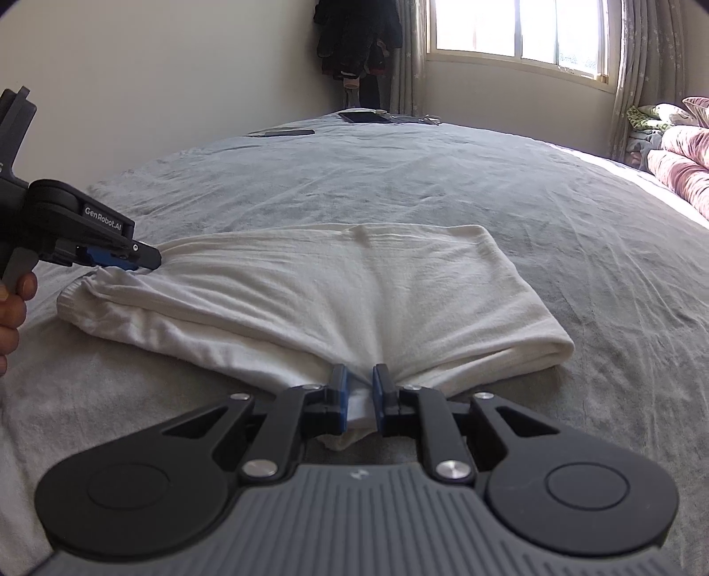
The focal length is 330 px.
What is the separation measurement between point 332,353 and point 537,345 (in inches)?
4.17

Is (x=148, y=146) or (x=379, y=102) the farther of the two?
(x=379, y=102)

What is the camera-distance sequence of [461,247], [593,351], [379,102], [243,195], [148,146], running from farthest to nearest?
[379,102]
[148,146]
[243,195]
[461,247]
[593,351]

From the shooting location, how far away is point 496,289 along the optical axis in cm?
20.3

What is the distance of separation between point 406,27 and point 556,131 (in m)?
1.262

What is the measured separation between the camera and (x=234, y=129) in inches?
61.99

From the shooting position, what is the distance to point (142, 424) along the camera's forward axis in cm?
12.6

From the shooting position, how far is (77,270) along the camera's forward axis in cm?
25.9

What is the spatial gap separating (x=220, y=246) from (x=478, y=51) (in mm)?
2560

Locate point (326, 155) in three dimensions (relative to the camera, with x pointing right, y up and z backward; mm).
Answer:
(-59, 274, -607)

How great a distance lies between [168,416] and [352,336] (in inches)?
3.92

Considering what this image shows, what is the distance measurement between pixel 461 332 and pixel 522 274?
113mm

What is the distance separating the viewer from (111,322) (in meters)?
0.173

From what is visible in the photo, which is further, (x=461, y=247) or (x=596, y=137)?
(x=596, y=137)

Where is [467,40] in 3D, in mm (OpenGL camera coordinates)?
(822, 1885, -1810)

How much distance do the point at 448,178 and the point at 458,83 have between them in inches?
81.39

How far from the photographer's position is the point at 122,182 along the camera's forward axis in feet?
1.765

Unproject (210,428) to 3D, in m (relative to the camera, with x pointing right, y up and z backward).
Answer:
(-0.038, -0.034, -0.075)

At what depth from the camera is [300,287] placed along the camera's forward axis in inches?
8.02

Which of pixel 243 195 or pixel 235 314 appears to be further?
pixel 243 195

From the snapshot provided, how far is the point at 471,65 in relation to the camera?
1.813 meters

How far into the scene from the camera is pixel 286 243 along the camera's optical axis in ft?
0.826

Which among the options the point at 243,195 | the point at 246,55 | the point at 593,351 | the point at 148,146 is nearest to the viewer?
the point at 593,351
